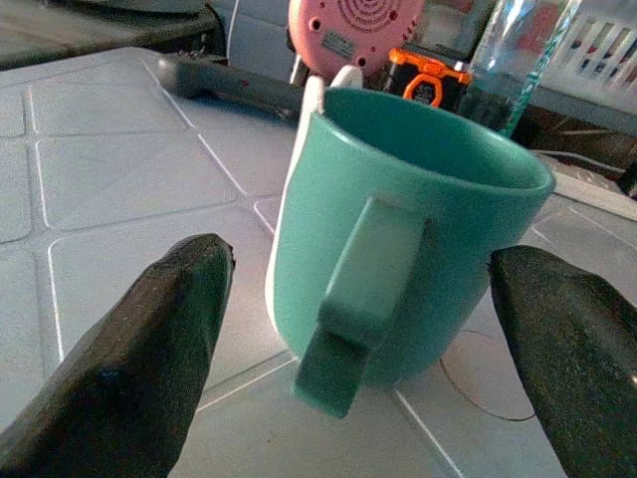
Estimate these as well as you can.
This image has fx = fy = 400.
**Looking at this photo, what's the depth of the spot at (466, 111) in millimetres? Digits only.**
404

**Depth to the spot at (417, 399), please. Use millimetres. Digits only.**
152

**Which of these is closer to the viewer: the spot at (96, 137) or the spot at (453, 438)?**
spot at (453, 438)

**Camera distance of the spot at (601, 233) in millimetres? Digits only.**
357

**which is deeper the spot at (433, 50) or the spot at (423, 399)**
spot at (433, 50)

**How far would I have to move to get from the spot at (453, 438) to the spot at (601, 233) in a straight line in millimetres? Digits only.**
306

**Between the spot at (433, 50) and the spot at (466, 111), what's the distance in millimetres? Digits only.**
114

